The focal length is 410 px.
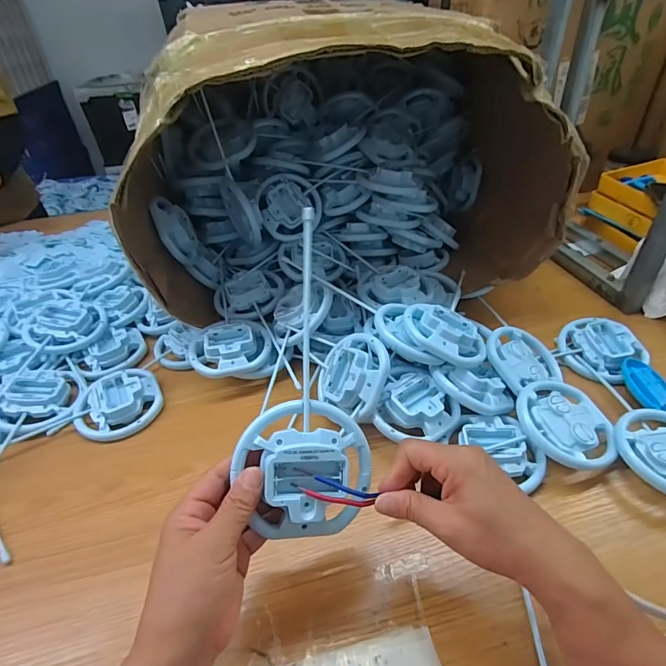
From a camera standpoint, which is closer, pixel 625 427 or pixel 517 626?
pixel 517 626

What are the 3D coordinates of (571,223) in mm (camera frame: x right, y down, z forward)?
(455, -207, 778)

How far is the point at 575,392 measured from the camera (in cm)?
44.8

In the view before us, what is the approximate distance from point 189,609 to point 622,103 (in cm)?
107.3

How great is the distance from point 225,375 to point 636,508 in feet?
1.556

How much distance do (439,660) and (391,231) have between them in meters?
0.546

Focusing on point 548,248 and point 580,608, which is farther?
point 548,248

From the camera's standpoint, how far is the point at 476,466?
10.09 inches

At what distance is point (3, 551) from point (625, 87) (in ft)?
3.904

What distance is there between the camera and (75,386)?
574 mm

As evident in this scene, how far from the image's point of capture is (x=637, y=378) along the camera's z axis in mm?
461

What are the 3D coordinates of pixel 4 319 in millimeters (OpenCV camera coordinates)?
(-504, -19, 651)

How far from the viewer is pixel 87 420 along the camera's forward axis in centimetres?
51.2

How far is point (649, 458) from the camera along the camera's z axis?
1.248 feet

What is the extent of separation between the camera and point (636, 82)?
31.40 inches

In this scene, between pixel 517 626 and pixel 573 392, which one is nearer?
pixel 517 626

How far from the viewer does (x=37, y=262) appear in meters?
0.833

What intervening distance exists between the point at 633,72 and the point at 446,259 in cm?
54.2

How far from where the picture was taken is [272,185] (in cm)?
64.4

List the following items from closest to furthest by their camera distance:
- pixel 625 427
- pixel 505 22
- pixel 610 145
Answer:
pixel 625 427, pixel 505 22, pixel 610 145

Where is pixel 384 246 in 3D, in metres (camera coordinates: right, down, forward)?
(0.088, -0.148, 0.711)

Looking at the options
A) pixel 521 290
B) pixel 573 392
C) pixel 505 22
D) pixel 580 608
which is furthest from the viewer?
pixel 505 22

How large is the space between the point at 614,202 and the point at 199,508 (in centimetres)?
81.4
